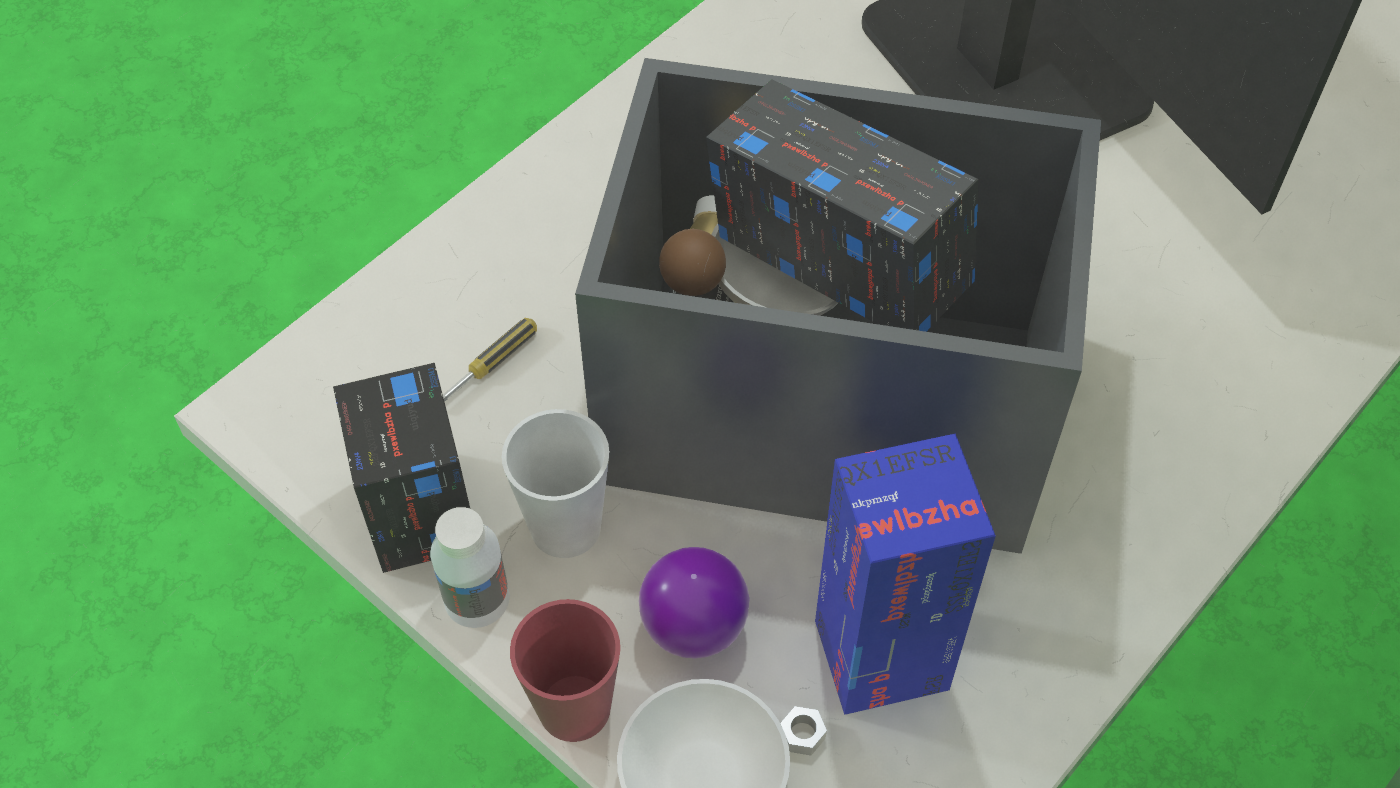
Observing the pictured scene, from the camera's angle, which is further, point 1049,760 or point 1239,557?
point 1239,557

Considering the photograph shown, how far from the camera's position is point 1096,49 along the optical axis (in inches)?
54.93

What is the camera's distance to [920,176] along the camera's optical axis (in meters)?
0.99

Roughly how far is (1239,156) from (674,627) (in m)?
0.51

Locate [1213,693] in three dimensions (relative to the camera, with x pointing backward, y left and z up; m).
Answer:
(-1.876, -0.581, -0.339)

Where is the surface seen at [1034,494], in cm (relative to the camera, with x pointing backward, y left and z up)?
(-107.3, -21.7, -6.5)

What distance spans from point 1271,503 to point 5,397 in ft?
5.24

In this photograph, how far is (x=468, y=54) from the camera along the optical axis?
2.45 meters

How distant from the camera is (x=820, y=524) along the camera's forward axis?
45.33 inches

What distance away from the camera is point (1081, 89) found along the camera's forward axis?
136.9cm

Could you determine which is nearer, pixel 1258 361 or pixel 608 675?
pixel 608 675

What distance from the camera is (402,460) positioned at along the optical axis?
3.434 ft

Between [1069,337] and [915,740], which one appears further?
[915,740]

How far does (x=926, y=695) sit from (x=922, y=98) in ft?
1.27

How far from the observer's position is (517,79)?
7.930ft

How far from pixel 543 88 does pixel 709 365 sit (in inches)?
57.74

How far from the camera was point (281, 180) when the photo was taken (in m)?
2.31
